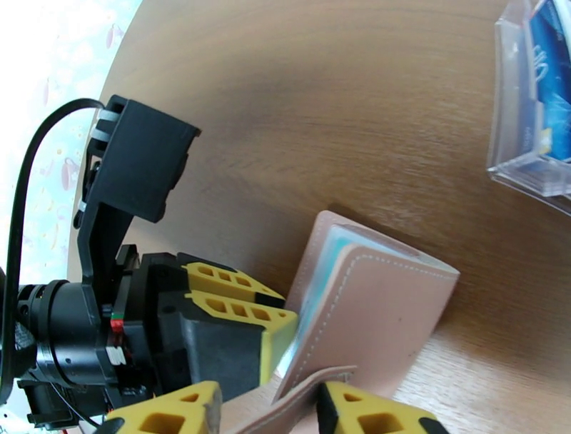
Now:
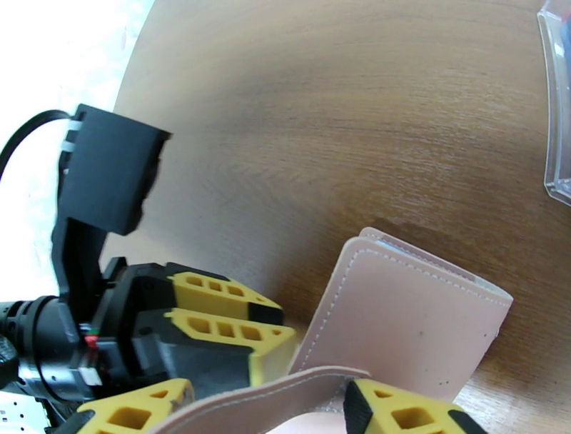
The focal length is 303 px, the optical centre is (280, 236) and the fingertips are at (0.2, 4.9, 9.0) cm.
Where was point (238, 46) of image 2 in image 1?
[224, 49]
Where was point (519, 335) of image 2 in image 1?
[469, 302]
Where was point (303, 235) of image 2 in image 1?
[272, 217]
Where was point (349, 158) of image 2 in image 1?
[313, 149]
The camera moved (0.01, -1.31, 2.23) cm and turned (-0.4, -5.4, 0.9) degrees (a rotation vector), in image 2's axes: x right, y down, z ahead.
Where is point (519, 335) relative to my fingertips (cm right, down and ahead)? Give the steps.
In image 1: (469, 302)
Lens distortion: too large to triangulate
Estimated depth ~ 9.0 cm
Right of the camera ~ 10.4 cm
Down from the camera ~ 4.3 cm
Offset = (right, down, depth) - fingertips = (10.4, 4.3, 9.0) - (0.2, 4.9, 9.0) = (10.2, -0.6, 0.0) cm
Is that point where the fingertips would close? no
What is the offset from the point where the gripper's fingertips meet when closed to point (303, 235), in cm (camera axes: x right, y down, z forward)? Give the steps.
In image 1: (272, 217)
Lens distortion: small
With the camera's turn undone = (272, 217) rotated by (0.4, 5.4, -0.9) degrees = (300, 215)
Shift in y = 215 - 235 = -20 px
Pixels from centre = 215 - 236 = -21 px
Depth = (focal length * move down - pixels from centre * move ahead) / shift = (303 * (-1.31) - (-21) * 2.23) / (-20) = (-396.93 - (-46.83)) / (-20) = -350.1 / (-20) = 17.5 cm
Right of the camera = (x - centre x) * depth / focal length = (303 - 280) * 17.5 / 303 = 1.3 cm
Down from the camera = (y - centre y) * depth / focal length = (235 - 236) * 17.5 / 303 = -0.1 cm
Offset = (right, down, depth) - fingertips = (1.3, -0.1, 17.5) - (0.2, 4.9, 9.0) = (1.1, -5.0, 8.5) cm
Is that point where the fingertips would close? no
